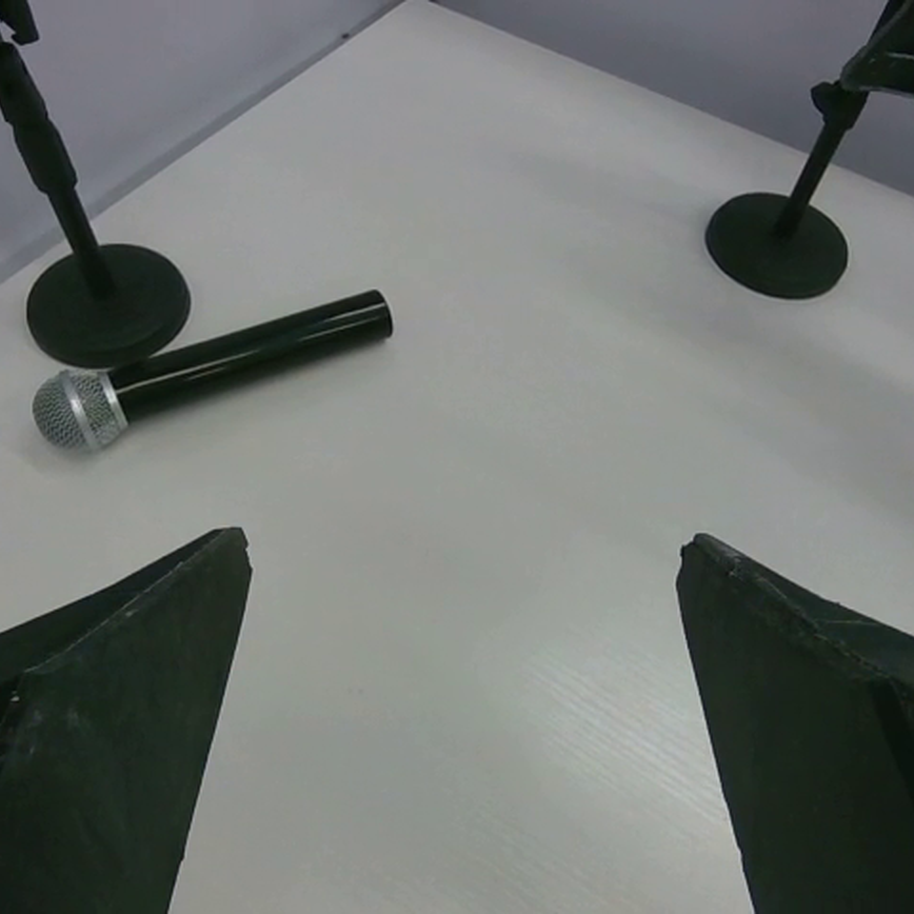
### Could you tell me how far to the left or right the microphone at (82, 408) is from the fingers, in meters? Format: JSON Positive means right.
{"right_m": -0.221}

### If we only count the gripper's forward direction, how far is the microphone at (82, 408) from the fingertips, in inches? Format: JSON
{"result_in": 8.6}

